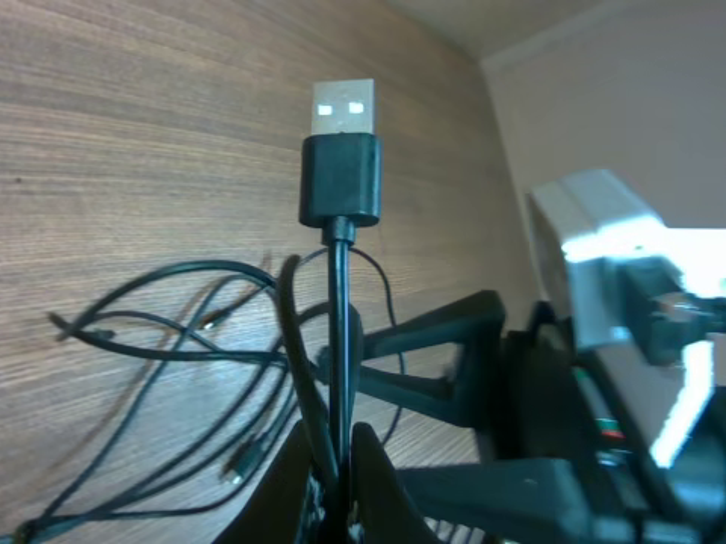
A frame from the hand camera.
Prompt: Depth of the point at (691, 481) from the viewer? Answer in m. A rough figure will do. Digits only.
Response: 0.16

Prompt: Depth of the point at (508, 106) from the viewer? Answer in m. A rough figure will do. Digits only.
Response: 0.89

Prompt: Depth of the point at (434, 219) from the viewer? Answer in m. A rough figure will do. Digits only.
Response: 0.63

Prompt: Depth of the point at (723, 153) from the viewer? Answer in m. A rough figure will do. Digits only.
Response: 0.72

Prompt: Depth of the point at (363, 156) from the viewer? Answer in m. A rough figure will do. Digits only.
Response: 0.09

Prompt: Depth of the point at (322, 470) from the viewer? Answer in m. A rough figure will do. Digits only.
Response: 0.08

